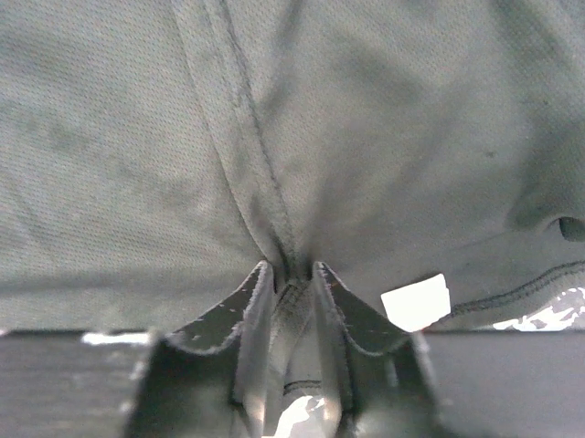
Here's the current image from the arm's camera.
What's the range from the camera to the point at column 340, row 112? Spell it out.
Thirteen centimetres.

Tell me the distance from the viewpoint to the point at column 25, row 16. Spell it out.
Eleven centimetres.

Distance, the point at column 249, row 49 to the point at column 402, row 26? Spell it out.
Five centimetres.

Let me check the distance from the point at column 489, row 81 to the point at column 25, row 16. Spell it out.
Sixteen centimetres.

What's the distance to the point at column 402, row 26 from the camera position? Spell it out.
Twelve centimetres.

